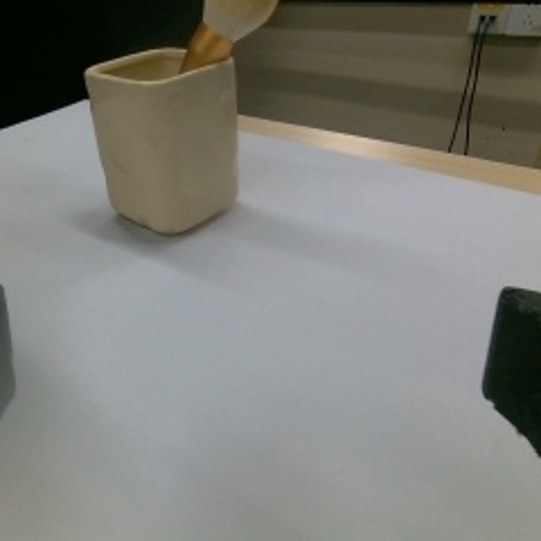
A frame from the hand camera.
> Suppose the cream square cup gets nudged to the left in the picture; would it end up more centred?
no
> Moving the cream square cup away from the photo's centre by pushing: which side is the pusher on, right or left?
right
